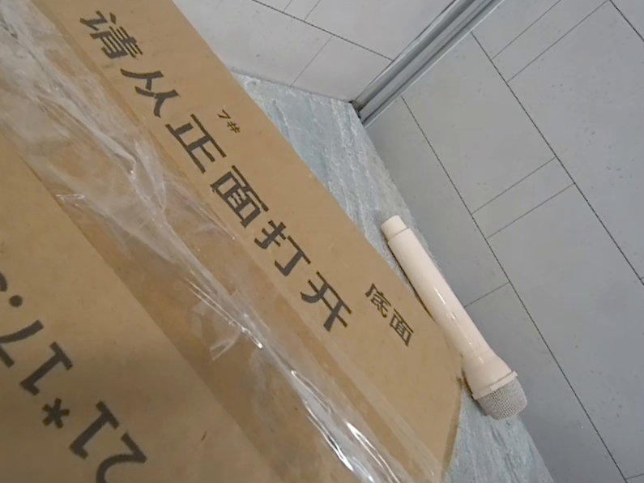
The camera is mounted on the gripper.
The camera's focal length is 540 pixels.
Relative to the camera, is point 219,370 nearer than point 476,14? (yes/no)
yes
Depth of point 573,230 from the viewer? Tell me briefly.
In camera coordinates, point 573,230 has a depth of 73 centimeters.
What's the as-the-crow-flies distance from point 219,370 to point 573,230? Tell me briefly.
The distance separating point 219,370 and point 573,230 is roughly 65 centimeters.
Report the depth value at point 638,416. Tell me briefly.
The z-distance from the camera to point 638,416 is 69 centimeters.
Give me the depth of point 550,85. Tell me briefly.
Looking through the camera, point 550,85 is about 74 centimeters away.
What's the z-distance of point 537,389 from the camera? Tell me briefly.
The image puts point 537,389 at a depth of 75 centimeters.
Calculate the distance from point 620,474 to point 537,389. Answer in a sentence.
The real-world distance between point 620,474 and point 537,389 is approximately 12 centimeters.
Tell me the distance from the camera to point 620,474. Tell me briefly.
From the lens, point 620,474 is about 70 centimeters away.
